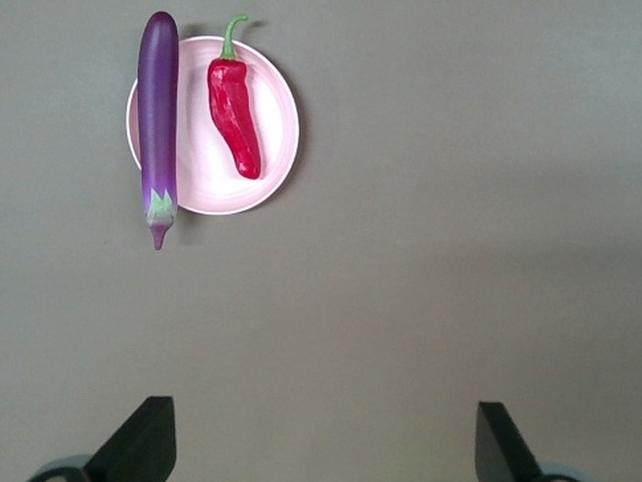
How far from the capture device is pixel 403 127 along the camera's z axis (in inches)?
23.07

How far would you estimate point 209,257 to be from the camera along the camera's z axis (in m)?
0.649

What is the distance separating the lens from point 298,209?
2.042 ft

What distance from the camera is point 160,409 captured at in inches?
5.66

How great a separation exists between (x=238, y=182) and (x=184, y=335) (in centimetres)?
21.6

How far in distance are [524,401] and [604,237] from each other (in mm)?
232

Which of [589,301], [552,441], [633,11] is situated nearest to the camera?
[633,11]

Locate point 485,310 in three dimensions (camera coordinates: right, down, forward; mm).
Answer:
(204, 86, 624)

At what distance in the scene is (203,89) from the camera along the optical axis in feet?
1.960

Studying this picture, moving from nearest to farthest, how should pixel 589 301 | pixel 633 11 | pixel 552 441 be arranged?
pixel 633 11 < pixel 589 301 < pixel 552 441

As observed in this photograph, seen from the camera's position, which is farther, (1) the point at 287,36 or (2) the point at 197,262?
(2) the point at 197,262

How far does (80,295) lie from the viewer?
2.231ft

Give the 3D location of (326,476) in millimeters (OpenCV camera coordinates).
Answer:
(8, 322, 703)

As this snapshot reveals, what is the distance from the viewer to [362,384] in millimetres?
665

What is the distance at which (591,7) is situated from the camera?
534mm

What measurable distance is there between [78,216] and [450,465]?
1.899ft

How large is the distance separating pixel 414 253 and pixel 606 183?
0.238m

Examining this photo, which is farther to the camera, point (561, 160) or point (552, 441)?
point (552, 441)

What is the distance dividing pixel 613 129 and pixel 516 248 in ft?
0.569

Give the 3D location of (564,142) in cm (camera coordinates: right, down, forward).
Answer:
(28.0, -11.3, 56.8)

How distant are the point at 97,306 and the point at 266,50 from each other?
15.26 inches

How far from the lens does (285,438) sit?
2.284 ft
